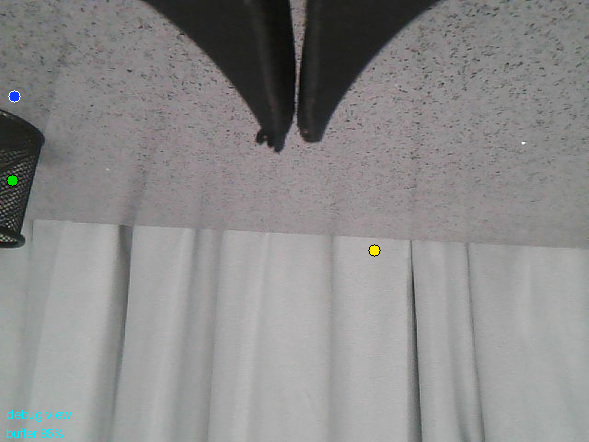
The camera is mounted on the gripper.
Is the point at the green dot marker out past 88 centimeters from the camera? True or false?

false

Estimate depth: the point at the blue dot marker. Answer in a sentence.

The distance between the lens and the point at the blue dot marker is 34.5 centimeters.

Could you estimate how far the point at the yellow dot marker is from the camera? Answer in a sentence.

Along the camera's viewing axis, the point at the yellow dot marker is 61.9 centimeters out.

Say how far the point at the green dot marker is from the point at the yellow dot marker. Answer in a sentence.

The real-world distance between the point at the green dot marker and the point at the yellow dot marker is approximately 42.3 centimeters.

